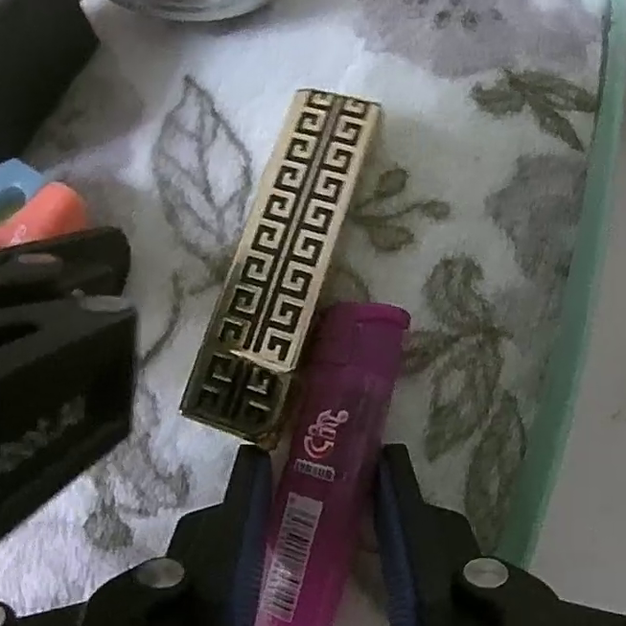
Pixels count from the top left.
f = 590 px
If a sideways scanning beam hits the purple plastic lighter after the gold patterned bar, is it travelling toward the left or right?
Right
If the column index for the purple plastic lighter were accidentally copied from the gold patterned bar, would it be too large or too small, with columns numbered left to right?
Too small
